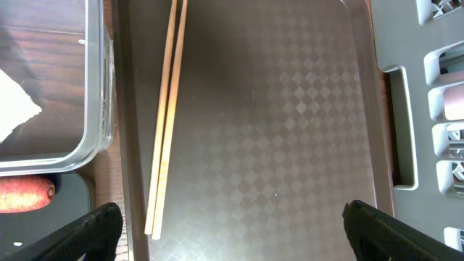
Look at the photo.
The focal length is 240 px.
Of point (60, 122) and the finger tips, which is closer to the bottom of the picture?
The finger tips are nearer the bottom of the picture than point (60, 122).
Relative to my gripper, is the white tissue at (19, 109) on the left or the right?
I'd say left.
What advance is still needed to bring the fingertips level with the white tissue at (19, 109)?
4.3 inches ahead.
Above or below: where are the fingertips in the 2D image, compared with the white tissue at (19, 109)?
In the 2D image, the fingertips are below the white tissue at (19, 109).
